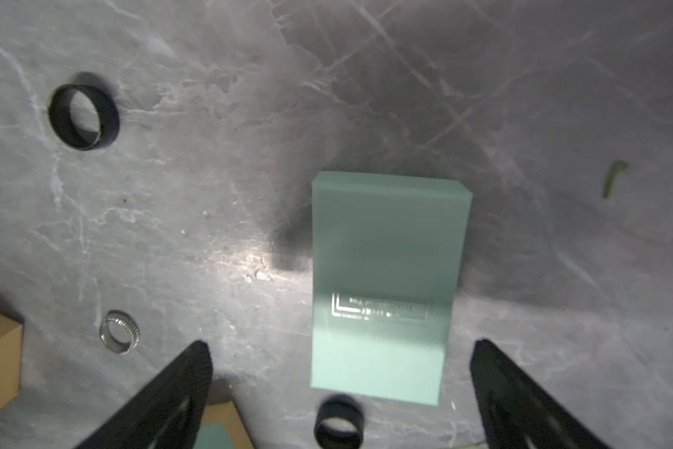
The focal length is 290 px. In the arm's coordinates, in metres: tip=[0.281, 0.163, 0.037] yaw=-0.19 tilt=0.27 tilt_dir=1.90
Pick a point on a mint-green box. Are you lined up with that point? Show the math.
Mint-green box: pixel (387, 222)
Going straight down, the gripper lands at: (338, 331)
Error right in the picture ≈ 0.017 m
Error up in the picture ≈ 0.041 m
Picture right, in the arm's axes = (cos(yaw), sin(yaw)) = (cos(-0.19), sin(-0.19)) = (0.982, -0.189)
Picture up, in the arm's axes = (-sin(yaw), cos(yaw)) = (0.189, 0.982)
Move = error right * picture right + error up * picture up = 0.017 * (0.982, -0.189) + 0.041 * (0.189, 0.982) = (0.024, 0.037) m
Goal = tip + move = (0.281, 0.163) + (0.024, 0.037) = (0.305, 0.200) m
Length of the move = sqrt(0.024^2 + 0.037^2) = 0.044 m
Lined up (within 0.02 m)? 0.044 >= 0.02, so no
